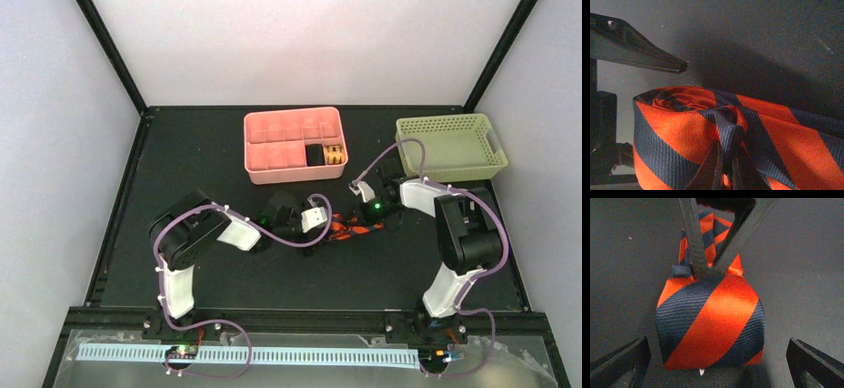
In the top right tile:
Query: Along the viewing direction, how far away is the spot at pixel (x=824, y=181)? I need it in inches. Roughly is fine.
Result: 3 inches.
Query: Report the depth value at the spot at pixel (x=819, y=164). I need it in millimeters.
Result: 79 millimeters.
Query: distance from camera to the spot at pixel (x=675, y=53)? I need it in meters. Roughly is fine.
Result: 0.16 meters.
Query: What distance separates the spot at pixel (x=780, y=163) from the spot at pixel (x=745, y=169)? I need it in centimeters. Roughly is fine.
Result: 3 centimeters.
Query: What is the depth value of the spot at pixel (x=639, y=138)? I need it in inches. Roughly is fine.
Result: 4 inches.
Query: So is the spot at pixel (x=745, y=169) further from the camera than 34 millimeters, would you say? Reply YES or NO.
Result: YES.
